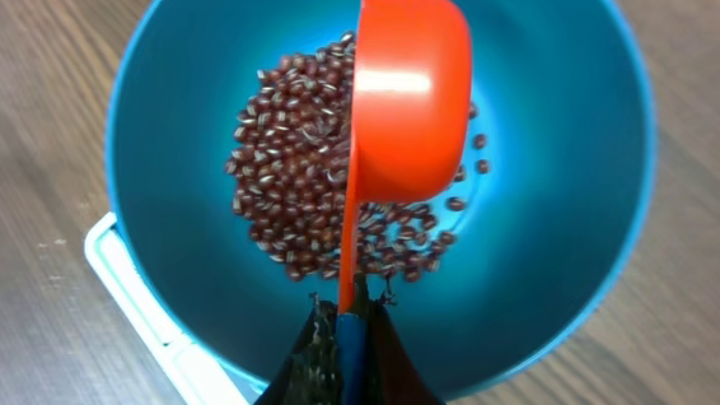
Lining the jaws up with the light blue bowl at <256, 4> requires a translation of 4.4 cm to the left and 6.4 cm up.
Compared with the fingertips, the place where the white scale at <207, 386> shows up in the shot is lower.
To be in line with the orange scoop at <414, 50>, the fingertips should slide 1.2 cm to the right.
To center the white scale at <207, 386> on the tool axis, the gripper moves 7.4 cm to the left and 10.3 cm down.
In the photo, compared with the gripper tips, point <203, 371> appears lower.
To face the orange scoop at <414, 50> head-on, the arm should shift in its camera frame up.
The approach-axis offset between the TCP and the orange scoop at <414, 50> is 3.0 cm.
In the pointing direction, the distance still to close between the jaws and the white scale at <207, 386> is 6.4 cm.
